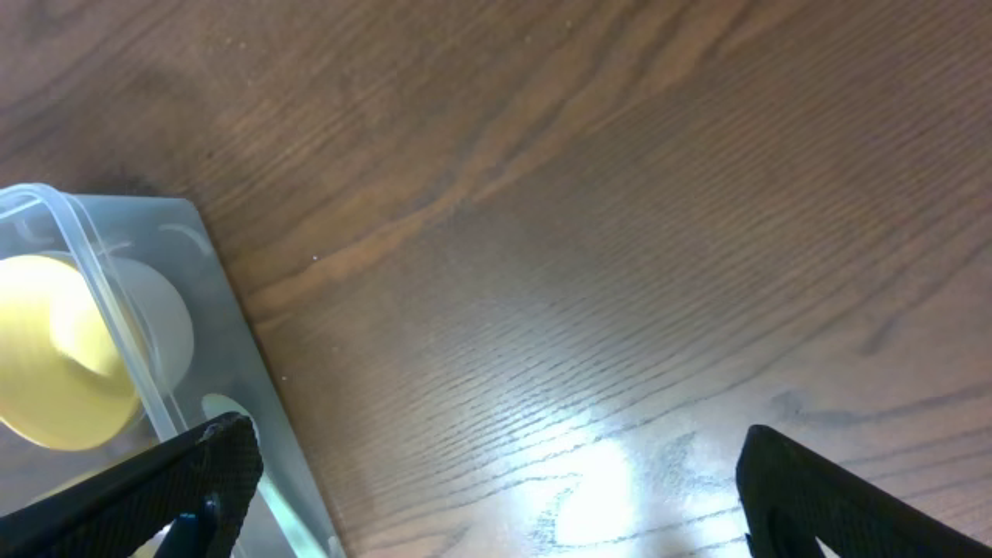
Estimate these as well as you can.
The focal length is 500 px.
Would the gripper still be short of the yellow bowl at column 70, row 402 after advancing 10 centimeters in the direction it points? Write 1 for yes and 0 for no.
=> 1
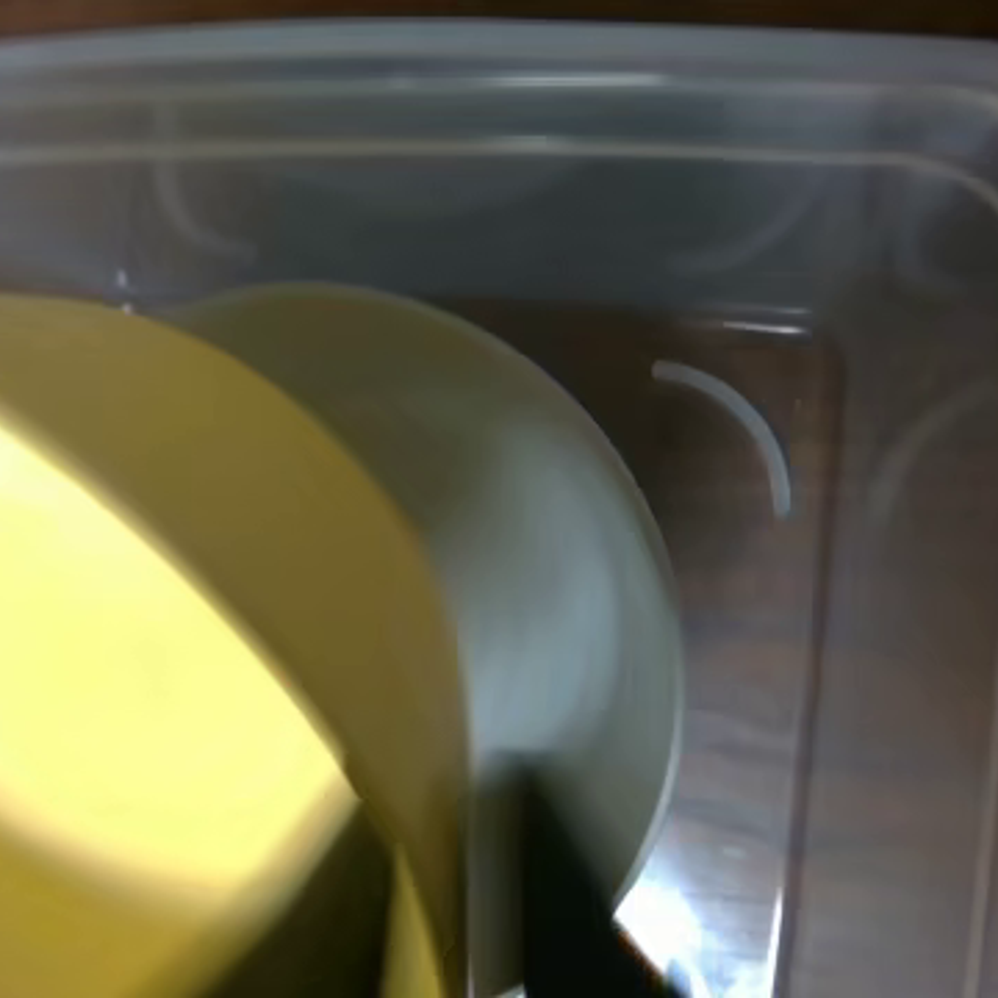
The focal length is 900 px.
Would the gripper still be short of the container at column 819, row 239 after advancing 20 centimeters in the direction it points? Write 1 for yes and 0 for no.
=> 0
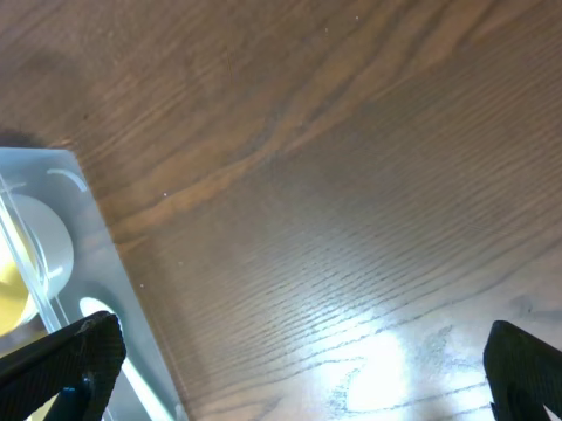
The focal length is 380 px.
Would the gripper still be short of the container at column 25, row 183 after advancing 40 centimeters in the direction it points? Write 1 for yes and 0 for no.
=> 0
